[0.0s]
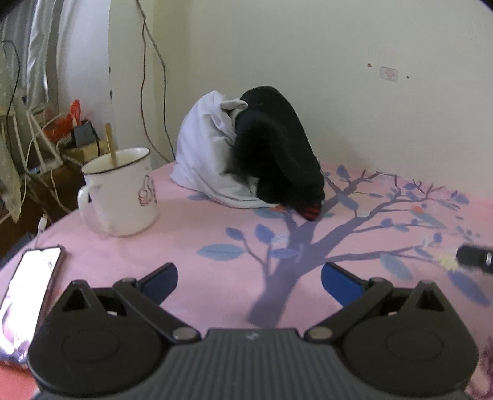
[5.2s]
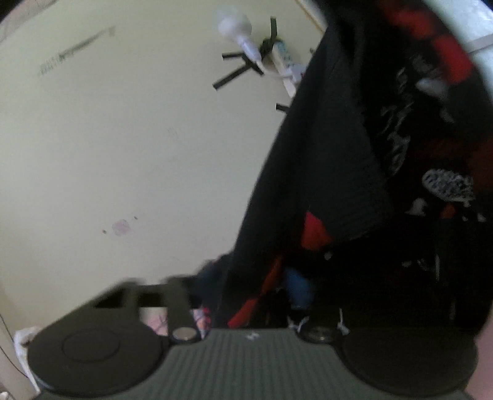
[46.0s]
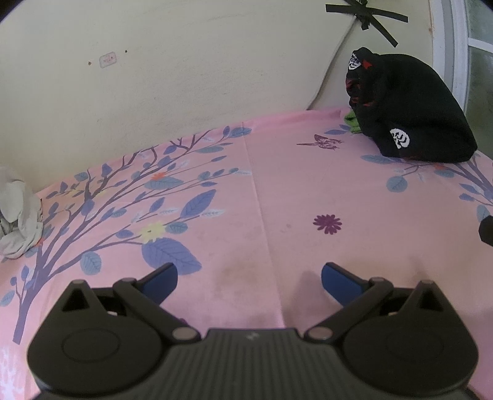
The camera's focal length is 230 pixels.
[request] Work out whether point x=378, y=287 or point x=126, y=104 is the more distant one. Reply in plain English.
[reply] Of the two, point x=378, y=287 and point x=126, y=104, the farther is point x=126, y=104.
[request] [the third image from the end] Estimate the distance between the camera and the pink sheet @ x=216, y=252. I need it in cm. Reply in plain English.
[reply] The depth of the pink sheet @ x=216, y=252 is 23.0cm.
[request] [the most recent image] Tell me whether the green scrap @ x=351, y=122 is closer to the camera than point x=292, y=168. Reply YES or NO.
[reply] NO.
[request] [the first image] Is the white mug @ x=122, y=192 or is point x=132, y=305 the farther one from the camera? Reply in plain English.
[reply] Of the pair the white mug @ x=122, y=192 and point x=132, y=305, the one farther out is the white mug @ x=122, y=192.
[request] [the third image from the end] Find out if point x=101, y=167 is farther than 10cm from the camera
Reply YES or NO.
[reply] YES.
